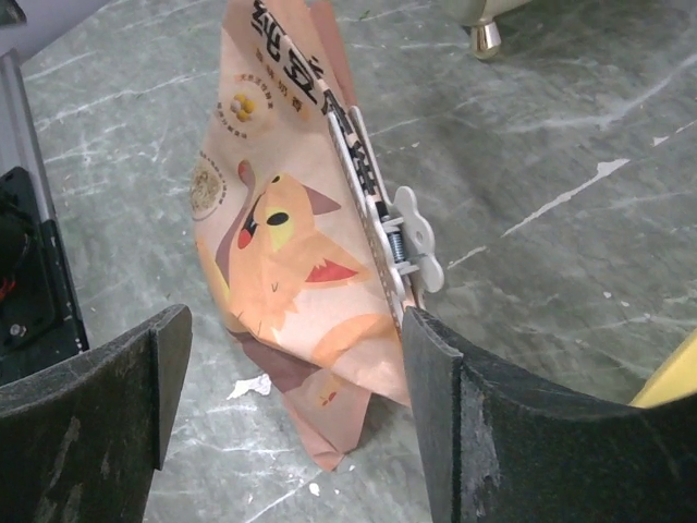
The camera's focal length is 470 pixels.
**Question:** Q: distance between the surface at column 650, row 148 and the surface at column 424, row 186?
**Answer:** approx. 154 mm

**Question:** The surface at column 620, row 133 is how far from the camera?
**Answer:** approx. 345 mm

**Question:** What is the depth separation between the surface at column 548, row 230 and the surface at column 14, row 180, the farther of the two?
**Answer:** approx. 138 mm

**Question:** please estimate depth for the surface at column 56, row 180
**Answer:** approx. 470 mm

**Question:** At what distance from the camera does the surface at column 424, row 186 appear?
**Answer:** approx. 367 mm

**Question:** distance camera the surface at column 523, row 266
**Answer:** approx. 330 mm

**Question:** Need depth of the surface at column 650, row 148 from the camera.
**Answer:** approx. 336 mm

